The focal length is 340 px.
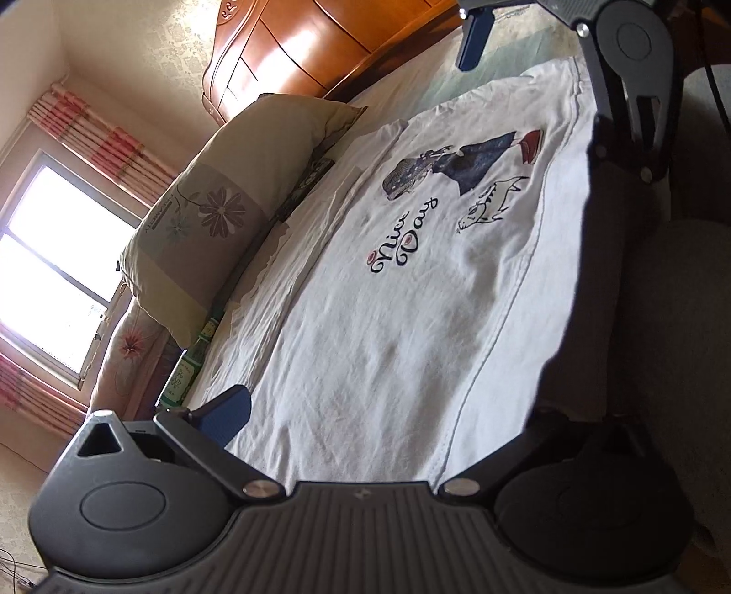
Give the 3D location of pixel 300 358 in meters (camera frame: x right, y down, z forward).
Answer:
(-0.054, 0.044, 0.294)

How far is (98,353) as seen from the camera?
201.3 centimetres

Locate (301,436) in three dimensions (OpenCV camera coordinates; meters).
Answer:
(-0.043, 0.091, 0.228)

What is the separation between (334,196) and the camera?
0.412 m

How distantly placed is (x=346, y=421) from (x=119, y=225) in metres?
2.785

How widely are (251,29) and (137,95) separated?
157.2 centimetres

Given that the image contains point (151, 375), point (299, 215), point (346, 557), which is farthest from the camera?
point (151, 375)

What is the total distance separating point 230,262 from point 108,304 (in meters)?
2.211

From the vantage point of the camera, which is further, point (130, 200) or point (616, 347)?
point (130, 200)

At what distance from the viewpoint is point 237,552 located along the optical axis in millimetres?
43

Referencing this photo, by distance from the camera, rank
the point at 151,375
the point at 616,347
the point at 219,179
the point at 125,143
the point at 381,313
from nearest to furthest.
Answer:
the point at 616,347 < the point at 381,313 < the point at 219,179 < the point at 151,375 < the point at 125,143

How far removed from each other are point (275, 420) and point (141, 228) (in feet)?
2.190

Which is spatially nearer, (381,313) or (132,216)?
(381,313)

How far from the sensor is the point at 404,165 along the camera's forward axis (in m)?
0.341

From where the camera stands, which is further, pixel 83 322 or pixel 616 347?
pixel 83 322

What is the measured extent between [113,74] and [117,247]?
1366mm

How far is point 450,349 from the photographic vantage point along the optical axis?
0.567 feet

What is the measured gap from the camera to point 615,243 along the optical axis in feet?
0.351

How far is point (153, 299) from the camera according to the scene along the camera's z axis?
0.642 metres

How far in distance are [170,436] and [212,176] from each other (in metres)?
0.711

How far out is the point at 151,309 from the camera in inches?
25.63

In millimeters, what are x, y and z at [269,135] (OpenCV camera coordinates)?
(-202, -377, 658)

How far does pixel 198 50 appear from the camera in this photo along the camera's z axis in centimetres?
117.1
